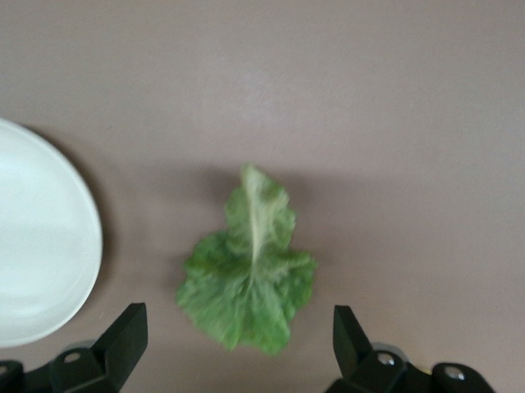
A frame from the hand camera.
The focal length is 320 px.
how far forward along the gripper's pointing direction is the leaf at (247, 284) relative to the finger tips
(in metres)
0.112 m.
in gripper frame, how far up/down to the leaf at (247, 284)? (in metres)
Down: 0.029 m.
